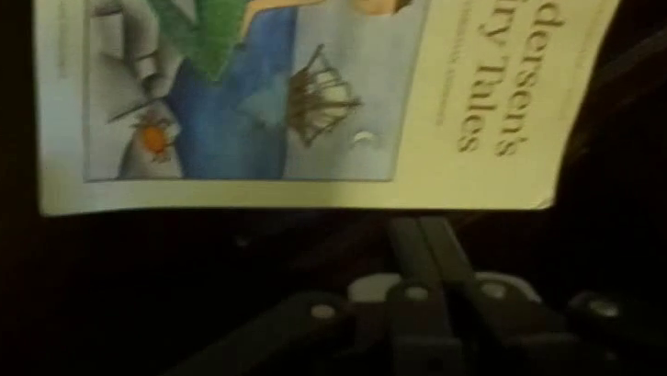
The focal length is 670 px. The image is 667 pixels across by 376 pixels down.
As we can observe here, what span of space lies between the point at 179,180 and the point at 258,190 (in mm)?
31

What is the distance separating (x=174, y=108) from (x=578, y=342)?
0.17 m

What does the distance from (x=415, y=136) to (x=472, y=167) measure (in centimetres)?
3.3

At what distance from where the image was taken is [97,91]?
0.23 meters

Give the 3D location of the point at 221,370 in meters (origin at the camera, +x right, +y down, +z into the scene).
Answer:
(-0.017, 0.028, 0.102)

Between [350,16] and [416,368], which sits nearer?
[416,368]

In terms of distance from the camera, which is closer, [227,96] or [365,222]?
[227,96]

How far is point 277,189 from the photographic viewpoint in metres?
0.27

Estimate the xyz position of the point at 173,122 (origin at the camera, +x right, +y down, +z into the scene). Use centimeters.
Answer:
(-5.9, -2.4, 24.5)

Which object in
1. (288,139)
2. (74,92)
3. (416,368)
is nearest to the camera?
(416,368)

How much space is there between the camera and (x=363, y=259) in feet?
1.24

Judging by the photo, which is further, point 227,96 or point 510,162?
point 510,162

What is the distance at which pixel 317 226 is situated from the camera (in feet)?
1.17

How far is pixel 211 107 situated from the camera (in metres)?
0.24

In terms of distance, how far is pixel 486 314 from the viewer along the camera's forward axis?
0.401 feet

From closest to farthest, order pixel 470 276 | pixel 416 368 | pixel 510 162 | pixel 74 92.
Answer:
1. pixel 416 368
2. pixel 470 276
3. pixel 74 92
4. pixel 510 162

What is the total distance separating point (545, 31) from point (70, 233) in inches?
9.58

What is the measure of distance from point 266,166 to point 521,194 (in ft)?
0.39

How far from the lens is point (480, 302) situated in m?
0.13

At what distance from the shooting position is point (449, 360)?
100mm

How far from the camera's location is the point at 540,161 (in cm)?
29.8

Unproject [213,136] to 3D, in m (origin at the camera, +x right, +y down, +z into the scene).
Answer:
(-0.045, -0.019, 0.251)
